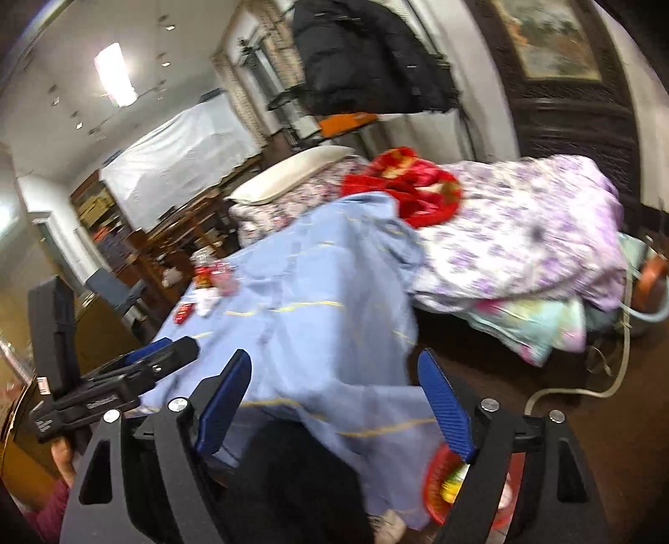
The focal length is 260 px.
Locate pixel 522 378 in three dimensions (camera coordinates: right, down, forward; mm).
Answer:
(505, 251, 533)

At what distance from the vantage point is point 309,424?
0.218 metres

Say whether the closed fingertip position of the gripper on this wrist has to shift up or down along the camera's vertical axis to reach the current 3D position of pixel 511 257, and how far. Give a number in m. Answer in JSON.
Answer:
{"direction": "up", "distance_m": 0.087}

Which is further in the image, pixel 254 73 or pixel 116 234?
pixel 116 234

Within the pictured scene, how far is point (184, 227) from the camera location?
1170 mm

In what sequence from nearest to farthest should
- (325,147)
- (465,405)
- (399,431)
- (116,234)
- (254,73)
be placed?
(465,405) < (399,431) < (325,147) < (254,73) < (116,234)

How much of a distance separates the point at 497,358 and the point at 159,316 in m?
2.802

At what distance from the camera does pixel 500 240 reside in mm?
454

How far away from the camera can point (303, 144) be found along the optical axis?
5.748ft

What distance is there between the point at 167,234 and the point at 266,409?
122.0cm

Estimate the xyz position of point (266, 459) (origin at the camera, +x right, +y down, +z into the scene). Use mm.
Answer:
(-70, 175, 210)

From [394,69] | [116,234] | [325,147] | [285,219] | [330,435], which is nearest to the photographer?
[330,435]

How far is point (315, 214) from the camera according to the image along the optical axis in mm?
617

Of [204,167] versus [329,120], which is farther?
[204,167]

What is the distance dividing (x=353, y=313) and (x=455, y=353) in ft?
1.723

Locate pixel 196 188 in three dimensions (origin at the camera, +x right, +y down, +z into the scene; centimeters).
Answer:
(-177.9, -123.7, 277.9)

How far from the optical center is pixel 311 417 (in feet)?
0.721

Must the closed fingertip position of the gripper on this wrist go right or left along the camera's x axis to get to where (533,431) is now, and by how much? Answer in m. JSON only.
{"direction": "right", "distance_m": 0.066}

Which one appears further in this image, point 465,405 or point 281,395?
point 281,395

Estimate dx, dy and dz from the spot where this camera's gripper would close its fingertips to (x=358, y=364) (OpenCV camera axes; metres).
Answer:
(0.027, 0.061, 0.181)

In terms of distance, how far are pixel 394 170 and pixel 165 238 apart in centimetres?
113.9

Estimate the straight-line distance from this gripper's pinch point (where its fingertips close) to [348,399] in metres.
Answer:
0.120

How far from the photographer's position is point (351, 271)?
1.271ft

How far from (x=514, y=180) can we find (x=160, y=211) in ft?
11.266

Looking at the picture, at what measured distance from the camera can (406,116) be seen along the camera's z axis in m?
1.156

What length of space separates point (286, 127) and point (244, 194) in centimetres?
105.0

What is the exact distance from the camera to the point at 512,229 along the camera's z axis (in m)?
0.442
